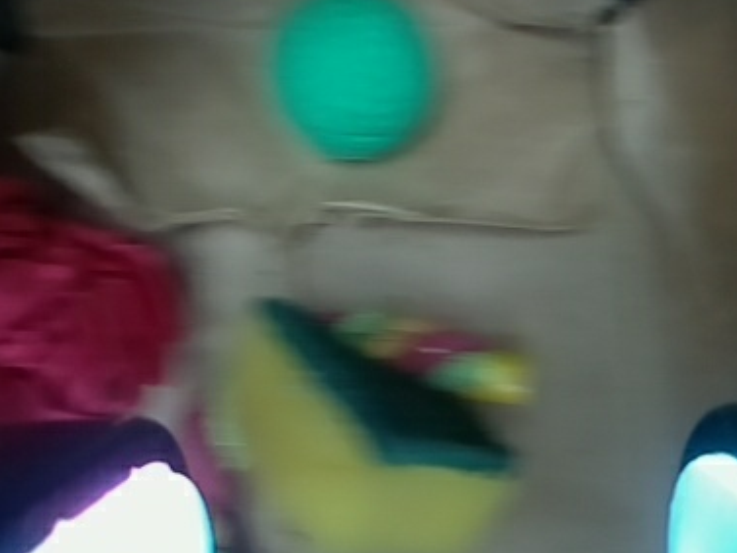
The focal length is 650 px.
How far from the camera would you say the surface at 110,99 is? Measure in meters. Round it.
approximately 0.17 m
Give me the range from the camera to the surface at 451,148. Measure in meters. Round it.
approximately 0.17 m
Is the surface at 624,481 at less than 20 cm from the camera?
yes
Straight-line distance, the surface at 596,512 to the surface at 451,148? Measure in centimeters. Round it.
approximately 10 cm
